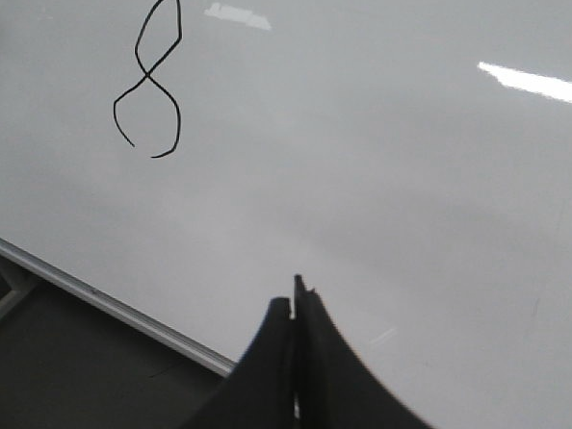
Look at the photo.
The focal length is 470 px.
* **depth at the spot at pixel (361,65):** 33 cm
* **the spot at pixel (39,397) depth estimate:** 99 cm
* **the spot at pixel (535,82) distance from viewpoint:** 29 cm
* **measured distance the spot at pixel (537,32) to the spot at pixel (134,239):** 36 cm
